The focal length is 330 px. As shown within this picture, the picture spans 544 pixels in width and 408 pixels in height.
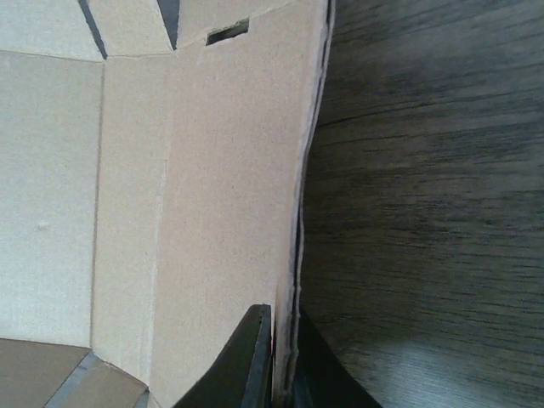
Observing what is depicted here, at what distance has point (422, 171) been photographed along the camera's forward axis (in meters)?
0.107

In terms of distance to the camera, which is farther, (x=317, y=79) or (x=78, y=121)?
(x=78, y=121)

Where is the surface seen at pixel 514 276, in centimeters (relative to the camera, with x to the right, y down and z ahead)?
(6.9, 2.1, 9.3)

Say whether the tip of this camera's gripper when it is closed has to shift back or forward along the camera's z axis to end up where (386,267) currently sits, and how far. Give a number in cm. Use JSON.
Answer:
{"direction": "forward", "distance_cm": 1.8}

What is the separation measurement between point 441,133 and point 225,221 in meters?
0.089

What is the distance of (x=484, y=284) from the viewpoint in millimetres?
97

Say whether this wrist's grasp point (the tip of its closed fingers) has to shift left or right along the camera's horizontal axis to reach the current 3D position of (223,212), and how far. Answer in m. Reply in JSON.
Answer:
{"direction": "left", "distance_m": 0.022}

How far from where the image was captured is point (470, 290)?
9.9cm

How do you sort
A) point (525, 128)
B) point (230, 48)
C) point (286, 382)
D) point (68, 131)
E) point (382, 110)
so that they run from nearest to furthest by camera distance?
1. point (286, 382)
2. point (525, 128)
3. point (382, 110)
4. point (230, 48)
5. point (68, 131)

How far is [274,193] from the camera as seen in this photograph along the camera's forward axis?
5.07 inches

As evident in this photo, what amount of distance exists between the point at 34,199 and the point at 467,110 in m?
0.231

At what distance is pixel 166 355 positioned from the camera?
0.170 m

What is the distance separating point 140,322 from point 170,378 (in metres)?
0.037

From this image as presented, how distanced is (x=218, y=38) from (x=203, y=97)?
1.04 inches

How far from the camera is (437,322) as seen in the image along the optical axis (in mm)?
104

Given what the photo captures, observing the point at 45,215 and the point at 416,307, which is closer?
the point at 416,307

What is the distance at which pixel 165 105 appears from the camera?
175 mm

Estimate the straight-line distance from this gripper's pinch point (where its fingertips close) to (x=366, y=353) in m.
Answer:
0.043

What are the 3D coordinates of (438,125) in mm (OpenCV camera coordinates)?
(53, -25, 104)

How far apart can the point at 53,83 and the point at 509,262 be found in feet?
0.781

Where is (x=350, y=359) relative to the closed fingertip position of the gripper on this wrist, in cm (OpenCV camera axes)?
(2.7, 2.2, 2.4)

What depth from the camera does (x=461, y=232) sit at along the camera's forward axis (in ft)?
0.330

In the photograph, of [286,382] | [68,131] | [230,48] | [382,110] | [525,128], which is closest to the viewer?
[286,382]

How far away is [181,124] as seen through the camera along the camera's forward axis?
16.6 centimetres

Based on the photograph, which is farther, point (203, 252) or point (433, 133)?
point (203, 252)

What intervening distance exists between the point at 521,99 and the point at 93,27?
0.200 m

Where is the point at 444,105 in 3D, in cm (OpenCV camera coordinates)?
(5.5, -3.1, 10.3)
